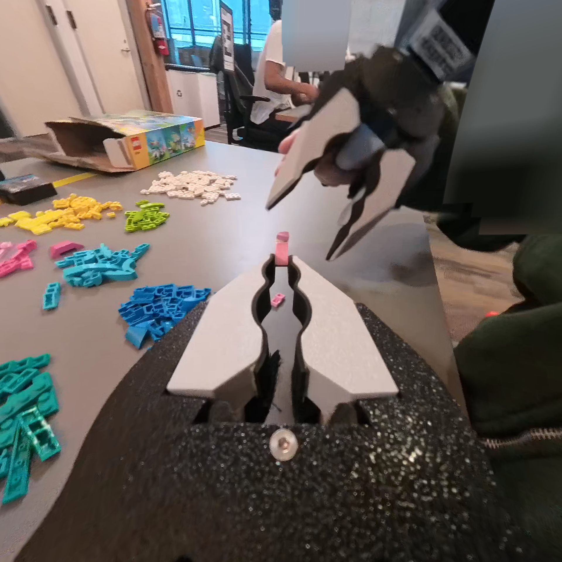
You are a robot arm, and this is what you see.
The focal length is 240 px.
Of the spot at pixel (548,269) and the spot at pixel (37,27), the one sitting further away is the spot at pixel (37,27).
The depth of the small pink lego assembly at pixel (282,248) is 146 millimeters.
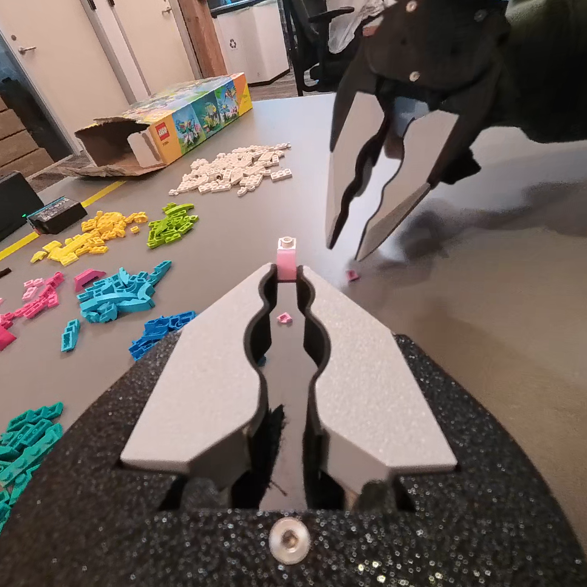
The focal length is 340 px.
Of the spot at pixel (279,44) and the torn cardboard Lego box at pixel (178,124), the one sitting further away is the spot at pixel (279,44).
The depth of the spot at pixel (69,253) is 368 millimeters.
